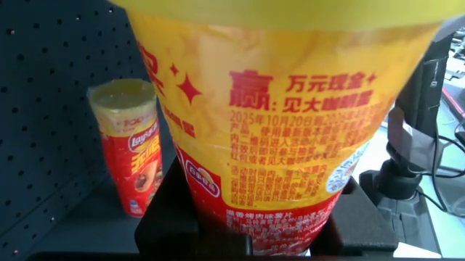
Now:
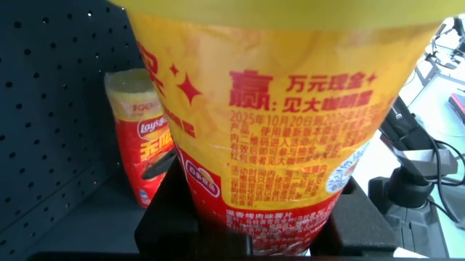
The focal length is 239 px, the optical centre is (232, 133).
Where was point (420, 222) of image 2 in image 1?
[410, 213]
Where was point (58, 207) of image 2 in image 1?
[41, 223]
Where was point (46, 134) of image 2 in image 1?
[22, 149]
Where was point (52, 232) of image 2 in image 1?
[36, 248]
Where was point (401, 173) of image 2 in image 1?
[390, 166]
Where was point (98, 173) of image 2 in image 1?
[83, 184]
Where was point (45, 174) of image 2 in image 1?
[24, 190]
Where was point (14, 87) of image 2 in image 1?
out of view
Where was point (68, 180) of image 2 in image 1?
[50, 194]
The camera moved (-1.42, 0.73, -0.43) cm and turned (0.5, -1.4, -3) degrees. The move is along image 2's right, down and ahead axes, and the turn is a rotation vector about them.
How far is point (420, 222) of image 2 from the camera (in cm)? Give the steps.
Match in image 1: (410, 213)
Lens distortion: small
Corrected for the turn = (410, 213) rotated by (-0.5, 1.4, 3) degrees = (415, 226)
Parallax in x = 415 - 420 = -5 px, too small to triangulate
Depth by eye: about 51.0 cm
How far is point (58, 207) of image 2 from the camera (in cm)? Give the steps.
Match in image 1: (41, 223)
Lens distortion: small
Corrected for the turn = (41, 223) rotated by (-0.5, 1.4, 3) degrees = (45, 214)
Parallax in x = 45 - 58 = -13 px
Pixels from centre = 45 - 232 = -187 px
Depth = (focal length * move right - pixels from centre * move ahead) / parallax = (239 * (-1.42) - (-187) * (-0.43)) / (-13) = (-339.38 - 80.41) / (-13) = -419.79 / (-13) = 32.3 cm
